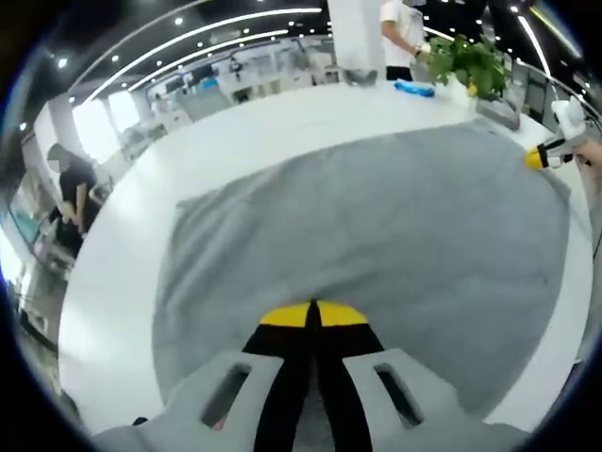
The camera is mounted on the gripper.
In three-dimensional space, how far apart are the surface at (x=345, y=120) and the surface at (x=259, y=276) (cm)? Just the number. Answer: 38.5
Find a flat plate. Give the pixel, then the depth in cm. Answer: not in the image
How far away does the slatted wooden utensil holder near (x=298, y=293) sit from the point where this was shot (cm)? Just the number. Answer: no slatted wooden utensil holder visible
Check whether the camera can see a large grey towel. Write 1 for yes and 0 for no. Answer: 1
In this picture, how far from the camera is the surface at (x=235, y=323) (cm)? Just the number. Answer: 12.5
